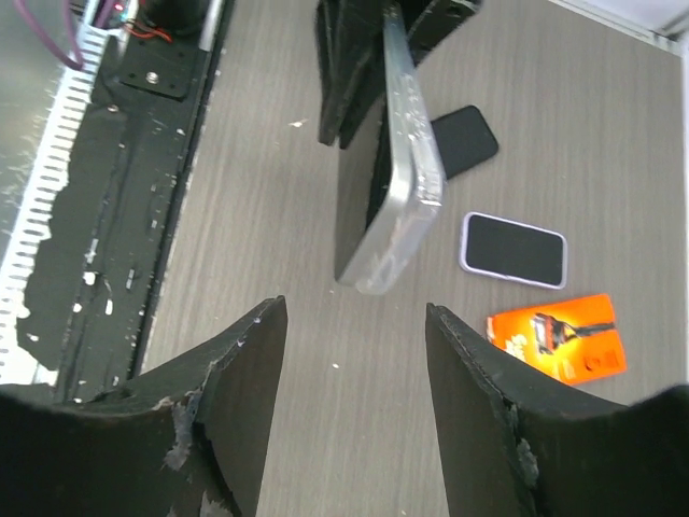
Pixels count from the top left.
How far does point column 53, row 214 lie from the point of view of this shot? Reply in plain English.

It's 45.7 cm away.

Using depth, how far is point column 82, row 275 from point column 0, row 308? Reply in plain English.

I'd say 7.1 cm.

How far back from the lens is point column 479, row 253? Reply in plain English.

About 56.9 cm from the camera.

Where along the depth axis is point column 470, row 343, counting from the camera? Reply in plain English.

Point column 470, row 343 sits about 10.4 cm away.

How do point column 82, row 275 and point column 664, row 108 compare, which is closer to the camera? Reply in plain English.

Closer: point column 82, row 275

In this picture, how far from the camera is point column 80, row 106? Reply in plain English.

It's roughly 48.3 cm from the lens.

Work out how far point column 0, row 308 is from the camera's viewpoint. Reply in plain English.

Roughly 43.1 cm.

